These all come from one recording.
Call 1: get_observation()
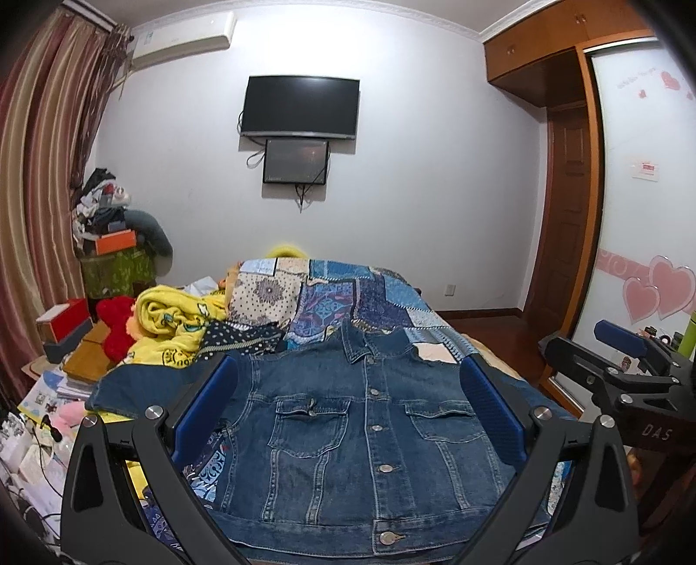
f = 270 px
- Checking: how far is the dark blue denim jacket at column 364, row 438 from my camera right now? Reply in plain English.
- Its depth is about 33.8 centimetres.
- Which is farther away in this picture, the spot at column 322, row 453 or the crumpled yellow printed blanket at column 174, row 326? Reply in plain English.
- My answer is the crumpled yellow printed blanket at column 174, row 326.
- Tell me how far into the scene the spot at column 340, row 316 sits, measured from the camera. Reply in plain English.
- The camera is 80.6 centimetres from the spot at column 340, row 316.
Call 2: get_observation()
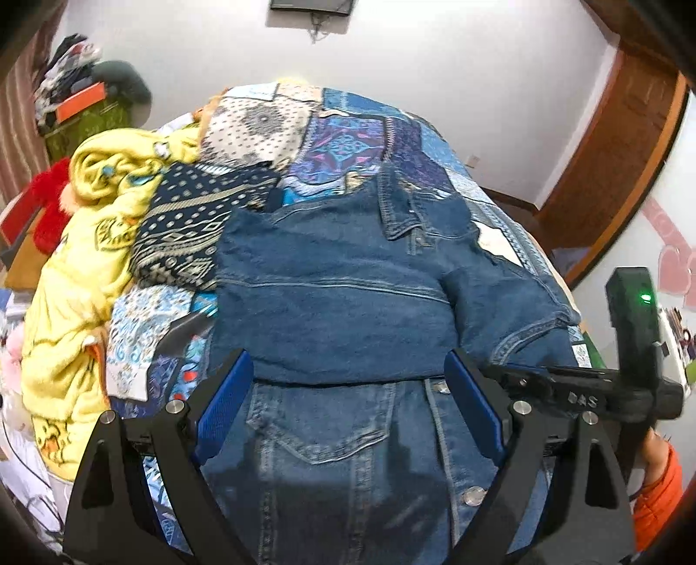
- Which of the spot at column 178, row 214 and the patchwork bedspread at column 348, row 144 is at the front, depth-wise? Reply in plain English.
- I'd say the spot at column 178, row 214.
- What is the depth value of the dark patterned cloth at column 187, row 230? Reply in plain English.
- Depth: 30.9 centimetres.
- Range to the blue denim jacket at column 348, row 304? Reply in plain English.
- Estimated at 26.1 centimetres.
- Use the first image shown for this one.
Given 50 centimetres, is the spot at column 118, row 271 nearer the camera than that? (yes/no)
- No.
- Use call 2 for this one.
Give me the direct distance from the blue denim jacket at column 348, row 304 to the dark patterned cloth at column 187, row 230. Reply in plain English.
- 23.9 centimetres or so.
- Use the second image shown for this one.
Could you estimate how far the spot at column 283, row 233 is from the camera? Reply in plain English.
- Close to 31.9 centimetres.
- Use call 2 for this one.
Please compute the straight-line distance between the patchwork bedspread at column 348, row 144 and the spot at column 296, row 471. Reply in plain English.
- Somewhere around 58.4 centimetres.
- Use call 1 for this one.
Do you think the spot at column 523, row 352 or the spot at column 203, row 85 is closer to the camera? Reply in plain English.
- The spot at column 203, row 85 is in front.
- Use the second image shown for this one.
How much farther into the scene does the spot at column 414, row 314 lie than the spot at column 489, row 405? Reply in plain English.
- Roughly 19.7 centimetres farther from the camera.
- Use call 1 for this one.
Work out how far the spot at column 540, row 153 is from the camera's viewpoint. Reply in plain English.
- Somewhere near 179.7 centimetres.
